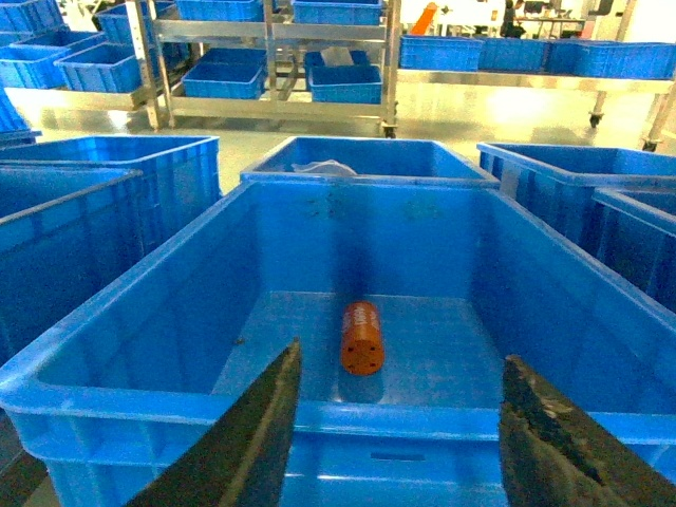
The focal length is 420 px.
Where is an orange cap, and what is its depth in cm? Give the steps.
Pixel: (361, 338)
Endpoints: (341, 338), (382, 338)
Size in the image = 382 - 341 = 41 px
Physical size ≈ 4.2 cm
Depth = focal length · physical size / size in the image = 420 · 4.2 / 41 = 43.0 cm
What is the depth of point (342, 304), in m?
0.564
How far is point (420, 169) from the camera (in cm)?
99.4
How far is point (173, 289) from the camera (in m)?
0.303
